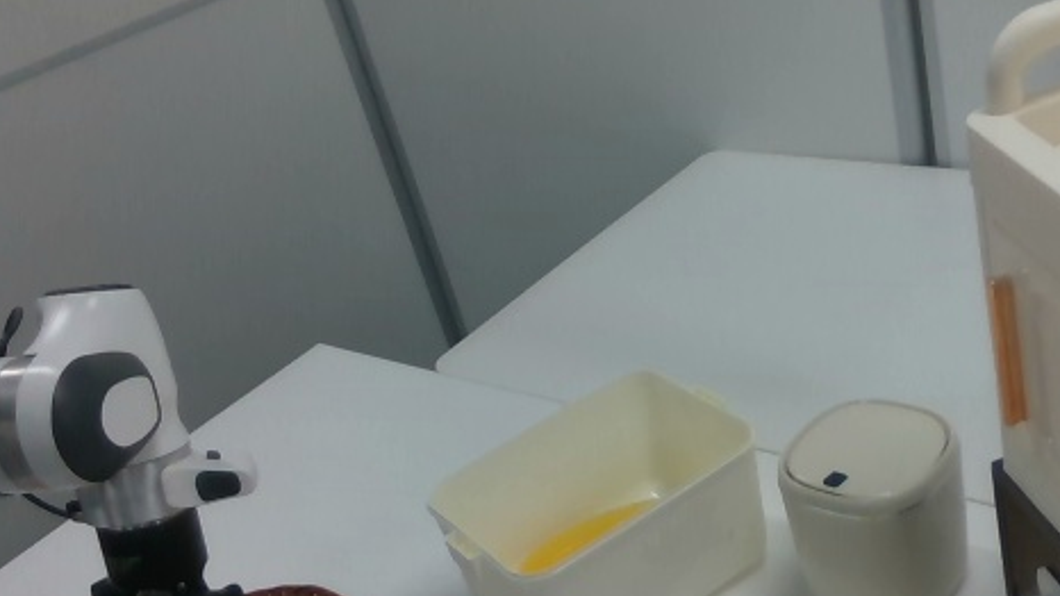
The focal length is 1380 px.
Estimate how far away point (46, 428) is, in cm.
92.9
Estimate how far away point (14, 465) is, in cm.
94.0
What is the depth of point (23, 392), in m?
0.936
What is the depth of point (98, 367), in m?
0.967
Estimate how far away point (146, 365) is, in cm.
103.3
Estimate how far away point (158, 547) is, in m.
1.066
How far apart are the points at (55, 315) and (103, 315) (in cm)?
3.3
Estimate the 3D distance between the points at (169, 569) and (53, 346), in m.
0.202
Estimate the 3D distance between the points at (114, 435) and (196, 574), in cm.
17.4
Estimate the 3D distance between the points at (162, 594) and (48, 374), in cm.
23.2
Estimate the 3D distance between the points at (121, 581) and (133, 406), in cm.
16.9
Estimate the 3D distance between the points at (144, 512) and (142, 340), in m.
0.132
